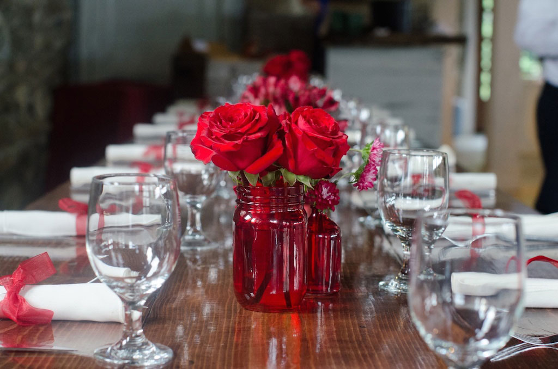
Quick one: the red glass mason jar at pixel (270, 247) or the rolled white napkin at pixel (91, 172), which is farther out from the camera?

the rolled white napkin

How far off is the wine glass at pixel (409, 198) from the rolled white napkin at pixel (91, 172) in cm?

approximately 70.6 cm

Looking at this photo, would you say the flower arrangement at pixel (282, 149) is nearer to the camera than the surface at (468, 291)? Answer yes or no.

no

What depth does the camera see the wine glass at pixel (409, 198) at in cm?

approximately 109.7 cm

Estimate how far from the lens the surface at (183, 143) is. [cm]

approximately 128.3 cm

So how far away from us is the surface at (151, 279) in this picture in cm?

approximately 91.7 cm

